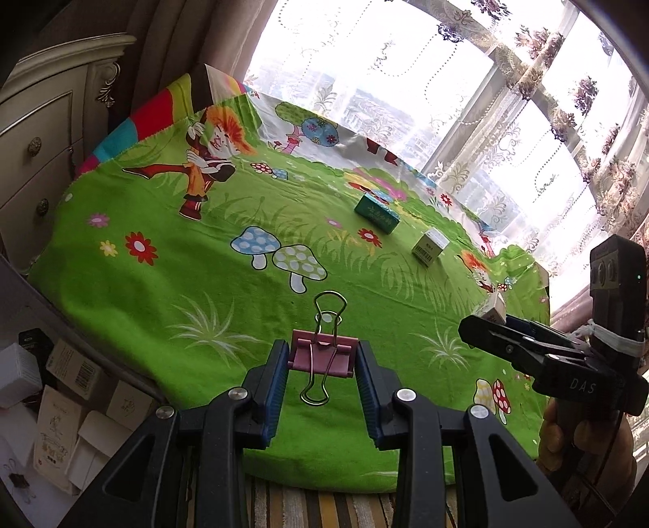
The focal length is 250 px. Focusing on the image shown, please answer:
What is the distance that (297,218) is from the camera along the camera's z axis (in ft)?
1.015

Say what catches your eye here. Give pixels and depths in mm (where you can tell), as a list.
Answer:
- striped floor (324, 507)
- green cartoon cloth (182, 252): 199 mm
- window (466, 101)
- pink binder clip (320, 355): 115 mm

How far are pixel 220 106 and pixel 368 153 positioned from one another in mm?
390

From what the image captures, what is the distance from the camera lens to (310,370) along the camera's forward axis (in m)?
0.109

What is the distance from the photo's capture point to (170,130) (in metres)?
0.254

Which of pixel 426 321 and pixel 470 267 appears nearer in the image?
pixel 426 321

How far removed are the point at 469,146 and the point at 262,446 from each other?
803 millimetres

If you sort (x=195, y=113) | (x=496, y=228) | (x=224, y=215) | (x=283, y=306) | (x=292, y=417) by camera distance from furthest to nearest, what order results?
(x=496, y=228), (x=195, y=113), (x=224, y=215), (x=283, y=306), (x=292, y=417)

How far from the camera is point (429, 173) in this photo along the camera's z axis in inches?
26.90

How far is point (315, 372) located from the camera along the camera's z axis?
111mm

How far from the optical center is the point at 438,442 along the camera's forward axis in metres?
0.053

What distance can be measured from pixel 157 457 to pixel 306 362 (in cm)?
7.9

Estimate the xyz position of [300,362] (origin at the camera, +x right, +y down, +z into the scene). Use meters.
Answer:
(-0.009, 0.038, 0.112)

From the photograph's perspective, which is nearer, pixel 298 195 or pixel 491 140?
pixel 298 195

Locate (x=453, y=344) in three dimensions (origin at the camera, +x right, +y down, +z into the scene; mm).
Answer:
(172, 83, 285)

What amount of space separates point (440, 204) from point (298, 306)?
57.9 cm

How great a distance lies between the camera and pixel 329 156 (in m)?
0.529

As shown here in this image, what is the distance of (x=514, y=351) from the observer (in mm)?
110
